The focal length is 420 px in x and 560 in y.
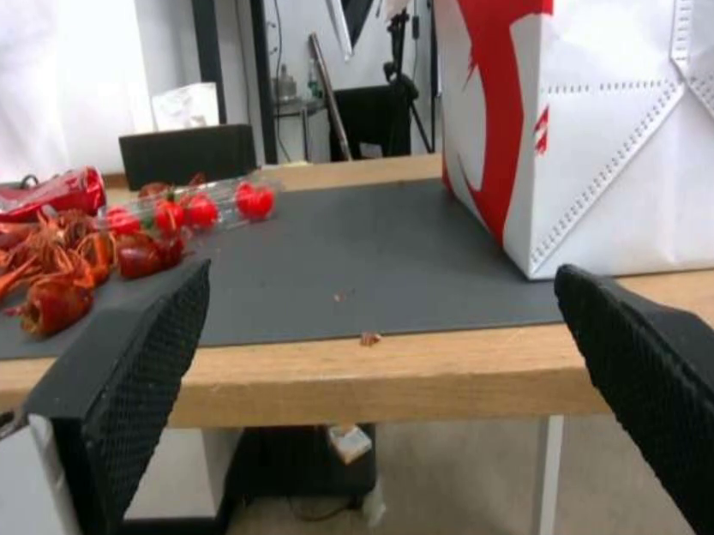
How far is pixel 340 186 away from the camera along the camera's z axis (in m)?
0.641

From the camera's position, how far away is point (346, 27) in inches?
51.50

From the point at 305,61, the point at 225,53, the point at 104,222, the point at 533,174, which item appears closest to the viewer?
the point at 533,174

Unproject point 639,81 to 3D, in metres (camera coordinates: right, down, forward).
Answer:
(0.174, -0.087, 0.257)

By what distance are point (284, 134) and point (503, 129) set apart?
1685mm

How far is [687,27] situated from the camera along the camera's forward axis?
25.1 cm

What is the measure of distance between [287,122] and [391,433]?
3.633ft

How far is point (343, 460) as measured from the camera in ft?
4.109

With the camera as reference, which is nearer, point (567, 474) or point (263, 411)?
point (263, 411)

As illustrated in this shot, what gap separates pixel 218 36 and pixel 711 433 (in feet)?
3.771

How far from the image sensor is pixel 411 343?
238 mm

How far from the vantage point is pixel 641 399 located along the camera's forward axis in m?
0.092

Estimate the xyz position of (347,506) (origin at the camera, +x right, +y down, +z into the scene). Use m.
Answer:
(-0.028, 0.517, 1.207)

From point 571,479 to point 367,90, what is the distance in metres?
2.133

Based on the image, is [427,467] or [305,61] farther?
[305,61]

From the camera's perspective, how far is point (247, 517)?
1.191 meters

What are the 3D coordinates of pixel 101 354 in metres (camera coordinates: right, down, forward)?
(-0.048, 0.012, 0.077)

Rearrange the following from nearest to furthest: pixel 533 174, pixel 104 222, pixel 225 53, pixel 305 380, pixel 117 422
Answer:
pixel 117 422, pixel 305 380, pixel 533 174, pixel 104 222, pixel 225 53

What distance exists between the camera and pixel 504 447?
137.6 centimetres

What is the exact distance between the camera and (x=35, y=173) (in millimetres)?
896

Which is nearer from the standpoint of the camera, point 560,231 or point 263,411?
point 263,411

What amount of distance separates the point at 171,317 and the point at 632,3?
288mm

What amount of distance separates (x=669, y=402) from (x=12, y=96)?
115.6cm
